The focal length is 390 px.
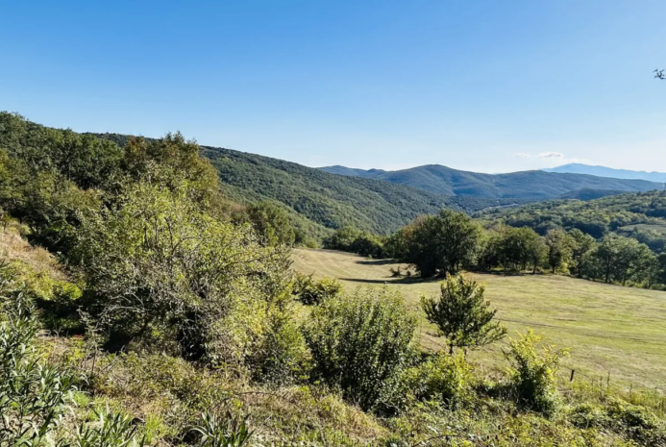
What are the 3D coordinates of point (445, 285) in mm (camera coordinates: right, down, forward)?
(6302, 3504, 22810)

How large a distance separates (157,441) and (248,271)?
7827mm

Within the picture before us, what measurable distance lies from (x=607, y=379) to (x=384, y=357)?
17938mm

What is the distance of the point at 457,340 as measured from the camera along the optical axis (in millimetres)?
21901

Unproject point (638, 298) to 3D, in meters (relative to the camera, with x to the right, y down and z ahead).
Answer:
(39.37, 9.52, 53.32)

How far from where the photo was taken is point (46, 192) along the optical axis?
27454mm

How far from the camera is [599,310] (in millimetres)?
45649

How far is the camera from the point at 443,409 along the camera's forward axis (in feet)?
35.3

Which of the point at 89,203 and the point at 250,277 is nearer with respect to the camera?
the point at 250,277

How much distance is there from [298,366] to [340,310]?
2.17 meters

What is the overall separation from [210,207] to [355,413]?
2347 cm

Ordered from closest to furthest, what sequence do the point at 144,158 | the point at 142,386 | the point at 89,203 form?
the point at 142,386
the point at 89,203
the point at 144,158

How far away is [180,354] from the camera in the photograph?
11384 mm

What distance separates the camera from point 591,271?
2956 inches

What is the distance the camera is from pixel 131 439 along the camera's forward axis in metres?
3.89

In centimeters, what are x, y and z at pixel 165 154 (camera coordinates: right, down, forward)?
(-1527, -632, 3361)

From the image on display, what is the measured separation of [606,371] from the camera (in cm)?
2590

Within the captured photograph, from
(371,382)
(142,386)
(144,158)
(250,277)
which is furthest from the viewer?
(144,158)

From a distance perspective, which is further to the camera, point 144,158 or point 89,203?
point 144,158

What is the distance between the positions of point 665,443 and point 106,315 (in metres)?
16.5

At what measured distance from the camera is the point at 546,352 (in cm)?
1534

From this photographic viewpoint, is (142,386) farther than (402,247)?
No

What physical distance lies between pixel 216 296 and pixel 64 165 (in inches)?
1607
